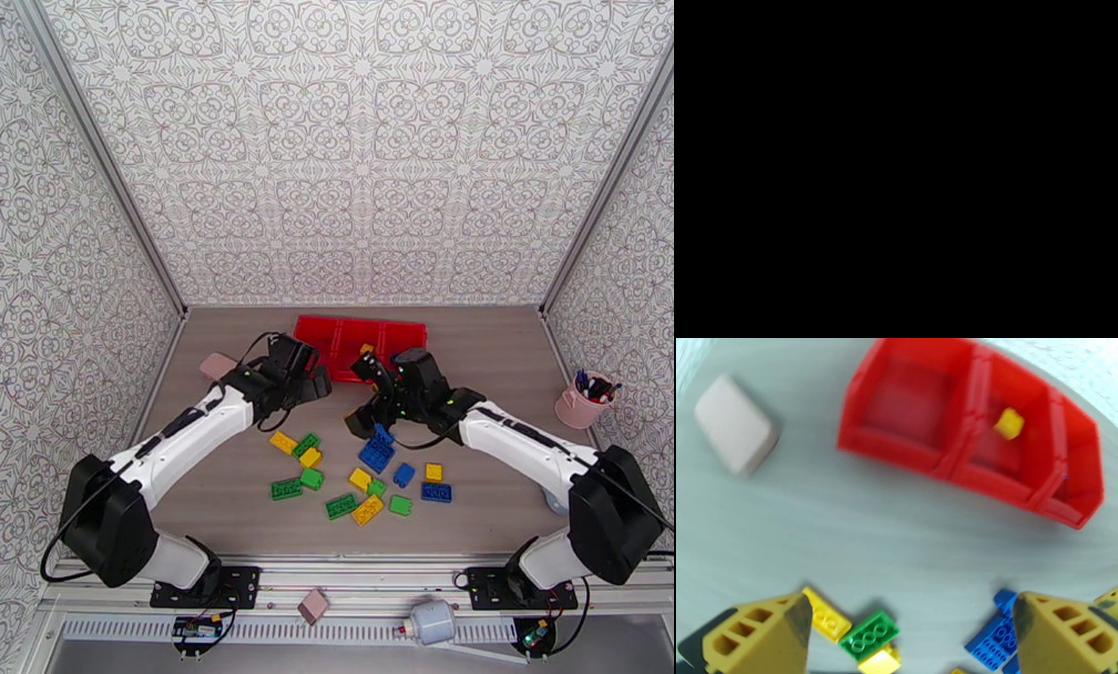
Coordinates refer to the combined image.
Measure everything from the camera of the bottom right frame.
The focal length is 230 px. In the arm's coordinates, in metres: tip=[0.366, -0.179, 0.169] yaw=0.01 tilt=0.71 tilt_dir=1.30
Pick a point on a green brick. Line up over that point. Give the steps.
Green brick: at (869, 636)
Where the gripper would land: (874, 571)
Gap right in the image ≈ -0.009 m
Gap up in the image ≈ -0.074 m
Image right, in the arm's axes = (cos(yaw), sin(yaw)) = (cos(0.01), sin(0.01)) = (1.000, 0.010)
Image up, in the arm's axes = (-sin(yaw), cos(yaw)) = (-0.010, 1.000)
Move = gap right · image right + gap up · image up = -0.009 · (1.000, 0.010) + (-0.074) · (-0.010, 1.000) = (-0.008, -0.074) m
Goal = tip + move = (0.366, -0.179) + (-0.008, -0.074) = (0.358, -0.253) m
Length of the move = √((-0.008)² + (-0.074)²) = 0.074 m
Lined up before moving (within 0.02 m)? 0.074 ≥ 0.02, so no
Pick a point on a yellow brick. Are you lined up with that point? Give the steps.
Yellow brick: at (1009, 423)
Where the gripper would land: (874, 571)
Gap right in the image ≈ 0.173 m
Gap up in the image ≈ 0.187 m
Image right, in the arm's axes = (cos(yaw), sin(yaw)) = (cos(0.01), sin(0.01)) = (1.000, 0.010)
Image up, in the arm's axes = (-sin(yaw), cos(yaw)) = (-0.010, 1.000)
Move = gap right · image right + gap up · image up = 0.173 · (1.000, 0.010) + 0.187 · (-0.010, 1.000) = (0.171, 0.189) m
Goal = tip + move = (0.366, -0.179) + (0.171, 0.189) = (0.537, 0.010) m
Length of the move = √(0.171² + 0.189²) = 0.255 m
Lined up (within 0.02 m)? 0.255 ≥ 0.02, so no
